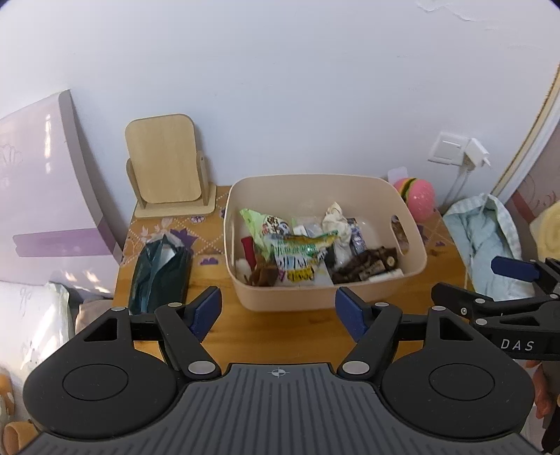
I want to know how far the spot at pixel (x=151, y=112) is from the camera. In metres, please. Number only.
0.426

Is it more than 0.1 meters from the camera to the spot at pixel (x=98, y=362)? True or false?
false

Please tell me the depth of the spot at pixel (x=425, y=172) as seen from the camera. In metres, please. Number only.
0.593

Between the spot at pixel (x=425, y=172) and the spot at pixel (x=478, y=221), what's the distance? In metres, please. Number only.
0.224

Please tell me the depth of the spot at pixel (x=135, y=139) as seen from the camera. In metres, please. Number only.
0.422

